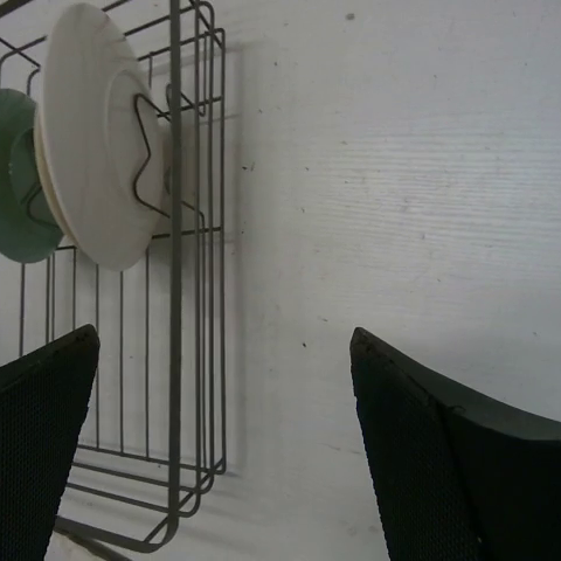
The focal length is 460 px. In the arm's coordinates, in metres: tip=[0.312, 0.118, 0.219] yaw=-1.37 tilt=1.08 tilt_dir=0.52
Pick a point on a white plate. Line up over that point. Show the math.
White plate: at (92, 139)
Where the gripper would land: (377, 338)
Error right in the image ≈ -0.136 m
Error up in the image ≈ 0.120 m
Image right, in the arm's axes = (cos(yaw), sin(yaw)) = (cos(-1.37), sin(-1.37)) = (0.199, -0.980)
Image up, in the arm's axes = (-sin(yaw), cos(yaw)) = (0.980, 0.199)
Move = error right × image right + error up × image up = -0.136 × (0.199, -0.980) + 0.120 × (0.980, 0.199) = (0.091, 0.157) m
New position = tip + move = (0.312, 0.118) + (0.091, 0.157) = (0.403, 0.275) m
Length of the move = √(0.091² + 0.157²) = 0.181 m
Already lined up (within 0.02 m)? 0.181 ≥ 0.02, so no
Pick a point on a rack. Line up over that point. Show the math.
Rack: at (61, 285)
Where the gripper would land: (377, 338)
Error right in the image ≈ -0.332 m
Error up in the image ≈ 0.052 m
Image right, in the arm's axes = (cos(yaw), sin(yaw)) = (cos(-1.37), sin(-1.37)) = (0.199, -0.980)
Image up, in the arm's axes = (-sin(yaw), cos(yaw)) = (0.980, 0.199)
Move = error right × image right + error up × image up = -0.332 × (0.199, -0.980) + 0.052 × (0.980, 0.199) = (-0.015, 0.336) m
New position = tip + move = (0.312, 0.118) + (-0.015, 0.336) = (0.297, 0.454) m
Length of the move = √((-0.015)² + 0.336²) = 0.336 m
Already lined up (within 0.02 m)? 0.336 ≥ 0.02, so no
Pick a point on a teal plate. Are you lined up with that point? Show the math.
Teal plate: at (6, 199)
Where the gripper would land: (377, 338)
Error right in the image ≈ -0.267 m
Error up in the image ≈ 0.108 m
Image right, in the arm's axes = (cos(yaw), sin(yaw)) = (cos(-1.37), sin(-1.37)) = (0.199, -0.980)
Image up, in the arm's axes = (-sin(yaw), cos(yaw)) = (0.980, 0.199)
Move = error right × image right + error up × image up = -0.267 × (0.199, -0.980) + 0.108 × (0.980, 0.199) = (0.053, 0.283) m
New position = tip + move = (0.312, 0.118) + (0.053, 0.283) = (0.365, 0.401) m
Length of the move = √(0.053² + 0.283²) = 0.288 m
Lined up (within 0.02 m)? 0.288 ≥ 0.02, so no
